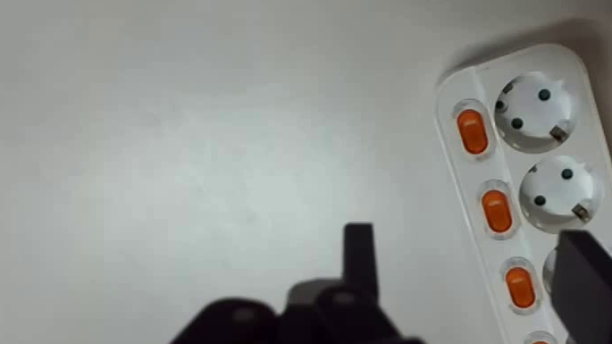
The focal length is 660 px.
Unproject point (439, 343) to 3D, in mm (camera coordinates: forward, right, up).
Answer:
(389, 81, -104)

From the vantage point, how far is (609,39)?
0.331m

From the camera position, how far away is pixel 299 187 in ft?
1.246

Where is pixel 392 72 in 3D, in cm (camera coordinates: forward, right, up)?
(35.5, 4.7, 5.4)

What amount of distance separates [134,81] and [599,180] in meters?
0.256

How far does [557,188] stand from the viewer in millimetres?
327

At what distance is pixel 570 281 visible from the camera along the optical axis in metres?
0.154

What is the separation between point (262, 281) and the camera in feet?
1.307

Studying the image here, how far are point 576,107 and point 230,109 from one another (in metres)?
0.185

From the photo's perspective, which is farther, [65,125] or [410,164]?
[65,125]

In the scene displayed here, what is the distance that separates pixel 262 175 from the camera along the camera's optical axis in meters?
0.382

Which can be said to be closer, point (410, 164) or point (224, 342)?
point (224, 342)

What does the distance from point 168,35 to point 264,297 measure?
0.163 meters

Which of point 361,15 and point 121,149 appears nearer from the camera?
point 361,15

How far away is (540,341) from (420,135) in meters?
0.127

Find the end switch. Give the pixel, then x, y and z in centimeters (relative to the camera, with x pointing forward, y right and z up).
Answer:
(473, 132), at (31.3, 8.1, 1.9)

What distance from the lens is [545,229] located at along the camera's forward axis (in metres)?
0.320

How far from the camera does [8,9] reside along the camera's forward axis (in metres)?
0.383
